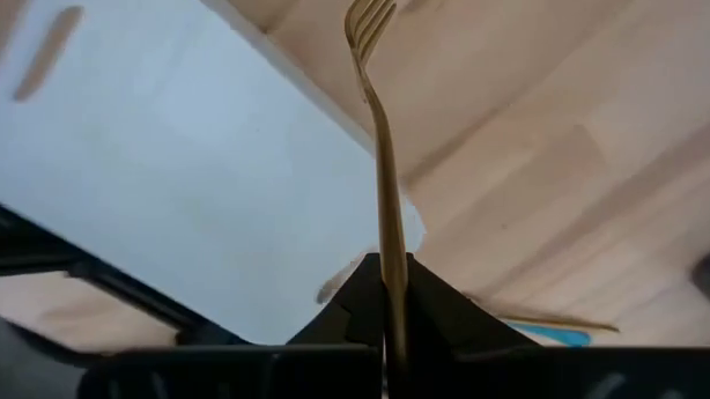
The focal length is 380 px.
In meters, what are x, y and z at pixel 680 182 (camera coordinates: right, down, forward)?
(0.246, -0.013, 0.279)

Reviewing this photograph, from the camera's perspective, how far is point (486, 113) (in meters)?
0.249

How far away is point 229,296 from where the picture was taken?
0.243 meters

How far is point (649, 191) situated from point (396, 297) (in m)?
0.294

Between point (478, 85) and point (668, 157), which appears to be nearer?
point (478, 85)

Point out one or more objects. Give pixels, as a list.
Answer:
- white bin (163, 190)
- gold fork (381, 165)

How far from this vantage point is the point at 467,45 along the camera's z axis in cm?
22.6

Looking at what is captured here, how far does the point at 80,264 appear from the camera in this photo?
0.745 ft

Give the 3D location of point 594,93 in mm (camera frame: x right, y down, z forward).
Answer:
(157, -70, 243)

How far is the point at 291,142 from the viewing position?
200 millimetres

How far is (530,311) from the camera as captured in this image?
1.148ft

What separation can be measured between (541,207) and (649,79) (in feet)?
0.352

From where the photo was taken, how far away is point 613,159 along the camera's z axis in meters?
0.268

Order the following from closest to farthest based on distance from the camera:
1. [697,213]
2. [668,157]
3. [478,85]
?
[478,85] → [668,157] → [697,213]

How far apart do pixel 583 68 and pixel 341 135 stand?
0.163 metres

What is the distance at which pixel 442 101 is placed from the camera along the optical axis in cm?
24.3

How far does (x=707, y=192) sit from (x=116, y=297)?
0.475m

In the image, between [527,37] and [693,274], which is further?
[693,274]
